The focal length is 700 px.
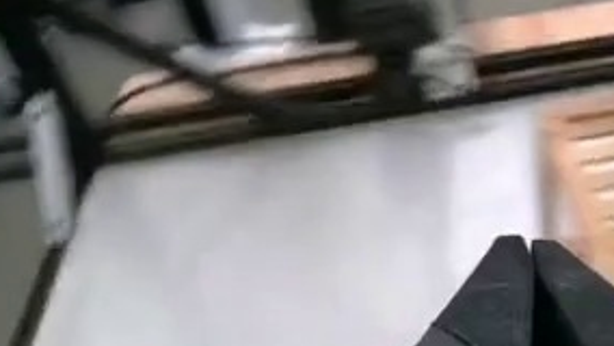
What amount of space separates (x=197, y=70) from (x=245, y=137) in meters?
0.098

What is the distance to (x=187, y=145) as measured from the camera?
0.886m

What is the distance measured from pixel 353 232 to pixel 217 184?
18.1 cm

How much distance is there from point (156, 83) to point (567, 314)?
3.156ft

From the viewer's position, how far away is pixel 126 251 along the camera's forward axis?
77.9cm

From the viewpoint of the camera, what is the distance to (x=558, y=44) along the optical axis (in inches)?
34.14

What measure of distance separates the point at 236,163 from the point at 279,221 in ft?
0.392

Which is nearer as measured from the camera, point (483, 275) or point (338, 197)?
point (483, 275)

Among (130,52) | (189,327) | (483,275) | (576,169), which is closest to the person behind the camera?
(483,275)

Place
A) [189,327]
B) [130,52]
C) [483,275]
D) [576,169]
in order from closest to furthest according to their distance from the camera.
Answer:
1. [483,275]
2. [576,169]
3. [189,327]
4. [130,52]

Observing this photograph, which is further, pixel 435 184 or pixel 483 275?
pixel 435 184

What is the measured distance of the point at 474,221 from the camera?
0.695m

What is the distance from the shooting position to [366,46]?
0.790 metres

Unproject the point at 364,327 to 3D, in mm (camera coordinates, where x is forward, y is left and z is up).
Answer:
(634, -52, -137)

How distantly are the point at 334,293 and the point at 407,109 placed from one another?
27.4 centimetres

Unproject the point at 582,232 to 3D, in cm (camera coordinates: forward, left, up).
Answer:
(43.3, -17.7, -3.9)

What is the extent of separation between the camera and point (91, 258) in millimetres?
782

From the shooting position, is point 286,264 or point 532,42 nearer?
point 286,264

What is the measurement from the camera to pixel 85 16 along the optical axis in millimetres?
783

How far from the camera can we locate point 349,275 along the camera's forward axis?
68.1 centimetres

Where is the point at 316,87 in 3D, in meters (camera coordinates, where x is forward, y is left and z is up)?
(0.906, -0.015, 0.108)

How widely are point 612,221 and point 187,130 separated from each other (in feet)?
1.899

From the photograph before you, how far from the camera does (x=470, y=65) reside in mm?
871
